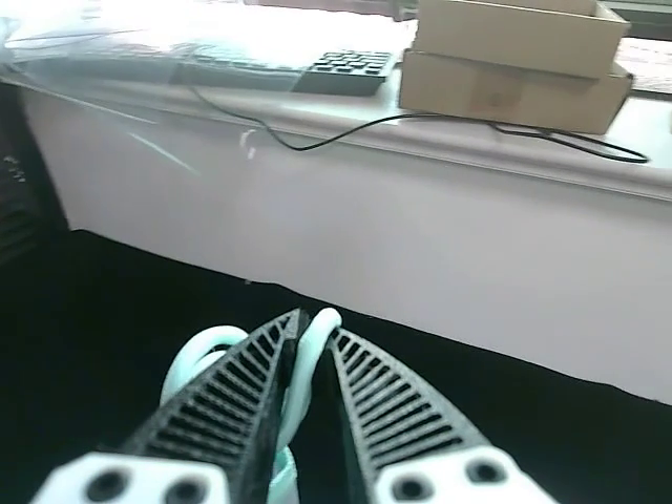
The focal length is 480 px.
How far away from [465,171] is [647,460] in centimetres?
33.2

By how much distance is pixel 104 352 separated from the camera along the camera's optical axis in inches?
23.21

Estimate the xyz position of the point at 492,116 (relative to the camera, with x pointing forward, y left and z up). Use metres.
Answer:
(0.415, -0.139, 0.113)

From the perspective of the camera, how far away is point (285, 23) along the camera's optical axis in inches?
26.39

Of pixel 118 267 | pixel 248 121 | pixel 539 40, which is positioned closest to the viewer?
pixel 539 40

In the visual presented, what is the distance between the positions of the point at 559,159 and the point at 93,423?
0.525 m

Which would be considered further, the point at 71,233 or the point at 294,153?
the point at 71,233

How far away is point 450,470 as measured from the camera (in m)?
0.076

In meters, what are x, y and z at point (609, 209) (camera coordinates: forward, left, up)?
(0.416, -0.240, 0.031)

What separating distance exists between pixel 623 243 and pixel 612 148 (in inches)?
3.66

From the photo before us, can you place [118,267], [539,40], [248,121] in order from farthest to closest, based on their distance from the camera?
[118,267] > [248,121] > [539,40]

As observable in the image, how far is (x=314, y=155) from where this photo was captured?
50.6 cm

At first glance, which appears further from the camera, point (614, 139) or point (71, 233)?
point (71, 233)

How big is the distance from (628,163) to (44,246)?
807 mm

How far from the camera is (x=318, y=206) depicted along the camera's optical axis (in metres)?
0.545

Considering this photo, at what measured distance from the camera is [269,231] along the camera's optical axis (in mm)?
603

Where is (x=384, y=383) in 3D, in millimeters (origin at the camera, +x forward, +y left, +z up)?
(103, -11, -30)

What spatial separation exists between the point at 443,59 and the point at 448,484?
0.388 metres

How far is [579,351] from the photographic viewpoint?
51.7 cm

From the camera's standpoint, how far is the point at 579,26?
0.356 meters

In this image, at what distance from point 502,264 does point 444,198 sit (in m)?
0.093

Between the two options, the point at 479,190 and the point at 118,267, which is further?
the point at 118,267

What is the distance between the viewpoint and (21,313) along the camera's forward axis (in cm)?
64.7
